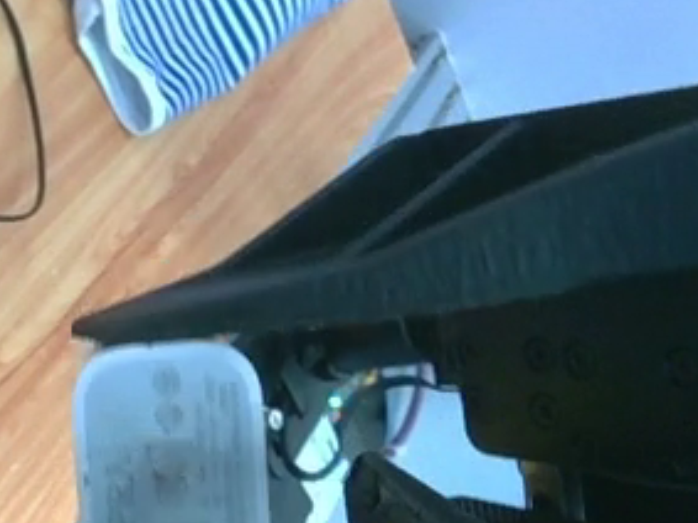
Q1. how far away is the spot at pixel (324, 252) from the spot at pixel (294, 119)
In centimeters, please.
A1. 46.0

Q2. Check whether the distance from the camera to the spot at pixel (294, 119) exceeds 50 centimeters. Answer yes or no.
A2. yes

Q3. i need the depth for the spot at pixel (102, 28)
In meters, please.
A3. 0.465

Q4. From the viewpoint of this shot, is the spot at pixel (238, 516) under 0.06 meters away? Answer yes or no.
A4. no

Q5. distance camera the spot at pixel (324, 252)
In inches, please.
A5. 6.7

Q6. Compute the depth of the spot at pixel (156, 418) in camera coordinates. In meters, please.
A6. 0.143

